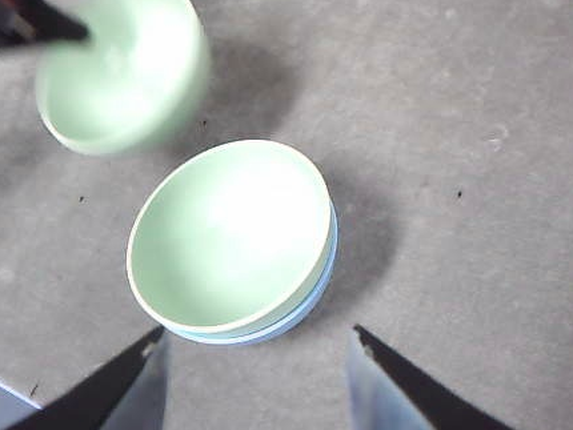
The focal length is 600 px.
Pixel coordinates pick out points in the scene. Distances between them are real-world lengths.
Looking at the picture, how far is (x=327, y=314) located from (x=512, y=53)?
0.24 m

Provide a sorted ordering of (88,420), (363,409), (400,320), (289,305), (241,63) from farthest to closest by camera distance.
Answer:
(241,63) → (400,320) → (289,305) → (363,409) → (88,420)

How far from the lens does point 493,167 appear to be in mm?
424

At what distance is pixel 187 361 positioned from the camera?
410mm

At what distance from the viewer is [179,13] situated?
45.6 cm

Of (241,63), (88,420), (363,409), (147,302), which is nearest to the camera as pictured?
(88,420)

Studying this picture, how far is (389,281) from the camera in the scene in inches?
15.87

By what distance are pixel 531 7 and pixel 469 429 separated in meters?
0.47

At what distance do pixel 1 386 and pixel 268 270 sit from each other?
21.8 centimetres

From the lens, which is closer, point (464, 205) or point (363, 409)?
point (363, 409)

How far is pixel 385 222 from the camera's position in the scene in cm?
42.4

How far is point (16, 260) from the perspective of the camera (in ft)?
1.59

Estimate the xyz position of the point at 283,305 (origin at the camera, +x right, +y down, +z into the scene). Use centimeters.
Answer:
(-0.2, 5.0, 33.2)

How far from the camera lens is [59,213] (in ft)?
1.64

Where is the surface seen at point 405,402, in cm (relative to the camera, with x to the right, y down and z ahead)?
(1.9, 3.0, 9.6)

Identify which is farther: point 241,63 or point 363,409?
point 241,63

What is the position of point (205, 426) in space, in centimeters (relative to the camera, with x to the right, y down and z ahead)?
(-5.2, 13.8, 38.6)

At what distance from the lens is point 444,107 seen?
45.7cm

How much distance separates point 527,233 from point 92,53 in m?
0.35

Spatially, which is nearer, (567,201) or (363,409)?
(363,409)

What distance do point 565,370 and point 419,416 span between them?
0.30m

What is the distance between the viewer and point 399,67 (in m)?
0.48

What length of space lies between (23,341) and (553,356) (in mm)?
367
